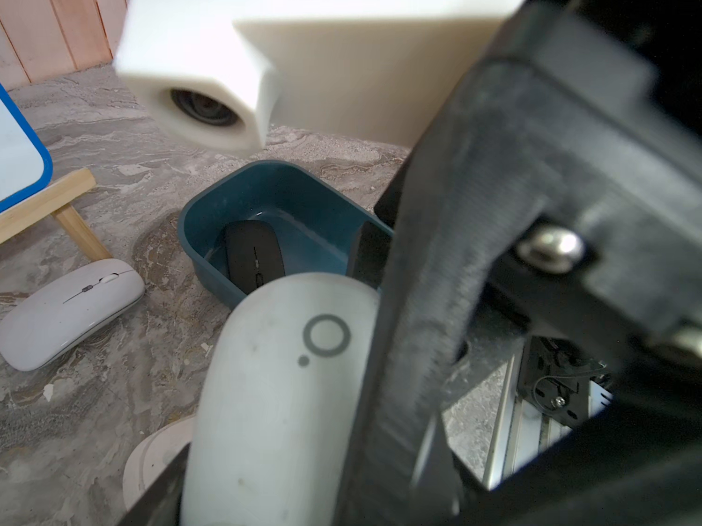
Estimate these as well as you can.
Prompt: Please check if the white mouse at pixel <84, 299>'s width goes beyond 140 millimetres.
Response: no

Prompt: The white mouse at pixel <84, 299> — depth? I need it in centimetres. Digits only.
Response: 26.0

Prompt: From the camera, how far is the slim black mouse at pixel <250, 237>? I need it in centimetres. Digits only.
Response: 33.8

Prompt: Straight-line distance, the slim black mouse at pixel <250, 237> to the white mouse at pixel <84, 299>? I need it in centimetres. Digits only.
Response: 15.4

